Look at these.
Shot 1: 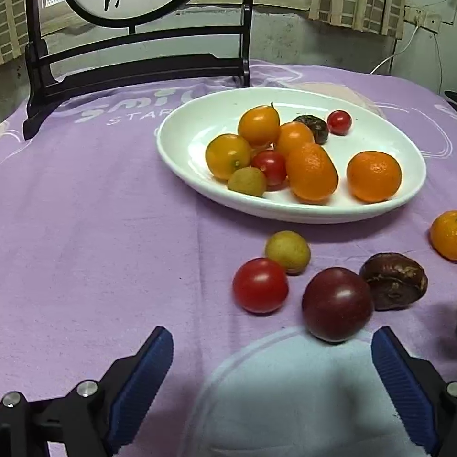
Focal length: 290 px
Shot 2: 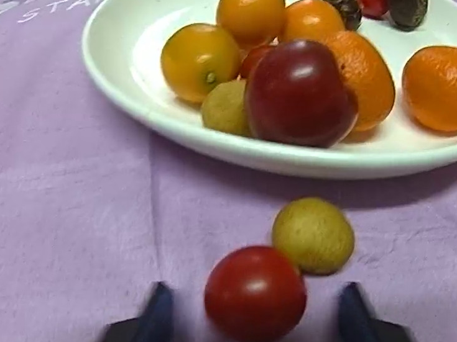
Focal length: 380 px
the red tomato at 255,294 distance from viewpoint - 0.10 metres
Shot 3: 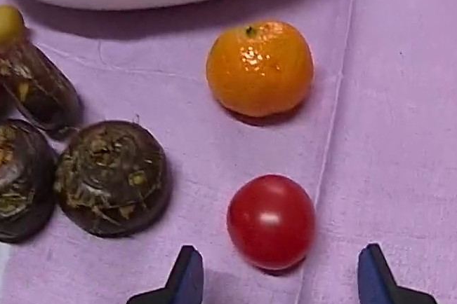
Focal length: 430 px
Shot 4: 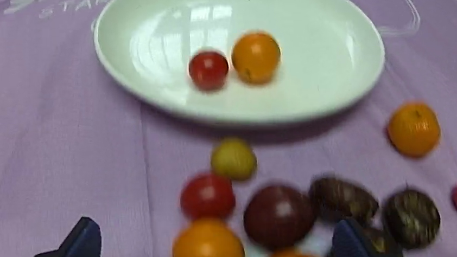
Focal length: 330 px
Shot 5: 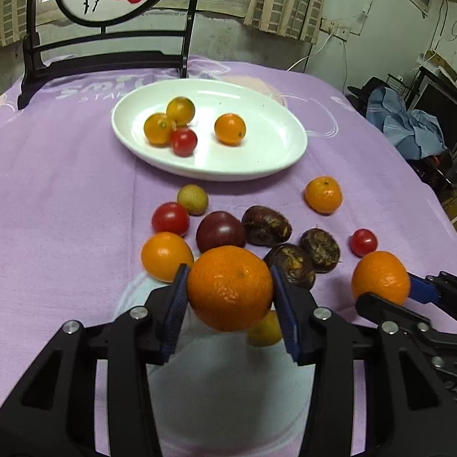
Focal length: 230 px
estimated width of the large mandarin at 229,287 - 0.04 metres
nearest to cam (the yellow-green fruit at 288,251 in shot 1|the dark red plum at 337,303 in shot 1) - the dark red plum
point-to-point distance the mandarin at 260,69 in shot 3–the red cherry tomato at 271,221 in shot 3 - 0.06 metres
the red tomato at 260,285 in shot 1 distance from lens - 0.15 metres
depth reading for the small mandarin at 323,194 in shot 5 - 0.23 metres
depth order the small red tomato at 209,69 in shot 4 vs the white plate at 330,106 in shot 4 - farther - the small red tomato
